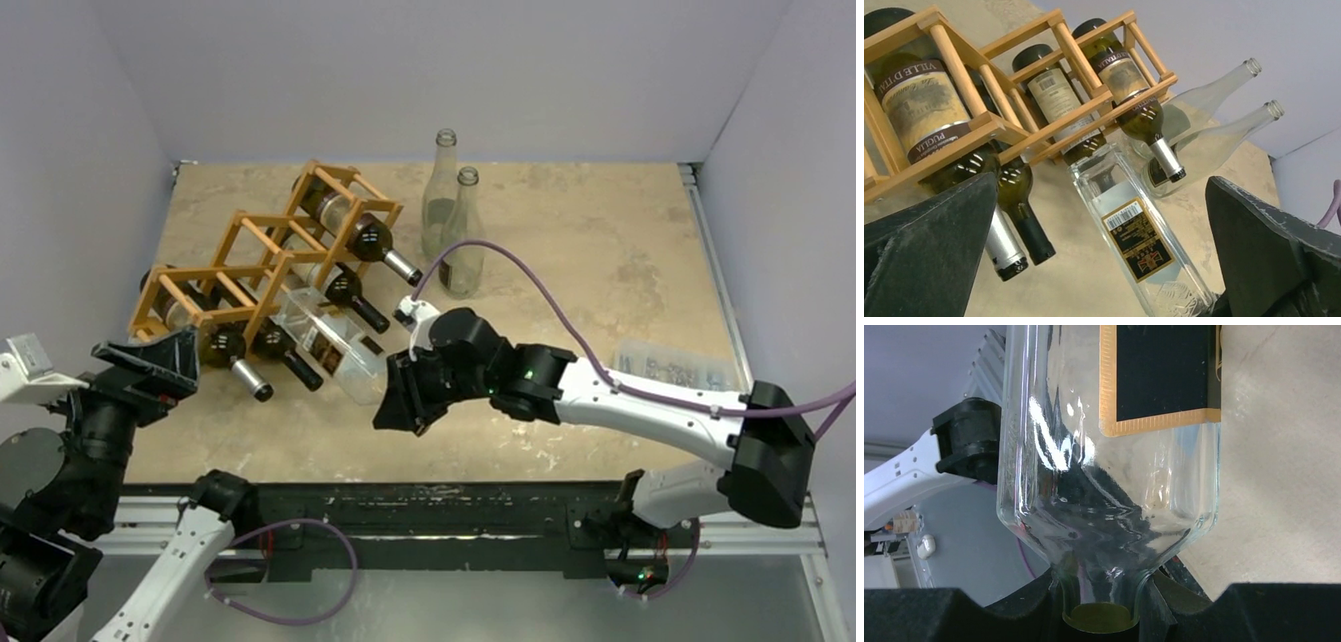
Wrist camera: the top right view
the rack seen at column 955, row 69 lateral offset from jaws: 5.3 in left.
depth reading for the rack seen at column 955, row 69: 11.9 in.
